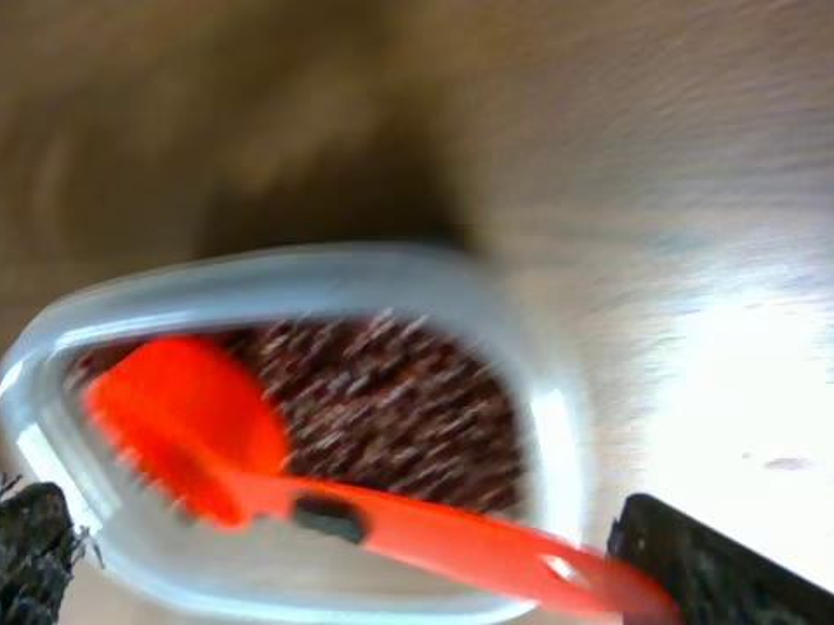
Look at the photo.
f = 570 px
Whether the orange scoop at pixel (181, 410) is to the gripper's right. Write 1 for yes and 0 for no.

0

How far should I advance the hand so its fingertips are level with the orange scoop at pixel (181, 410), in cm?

5 centimetres.

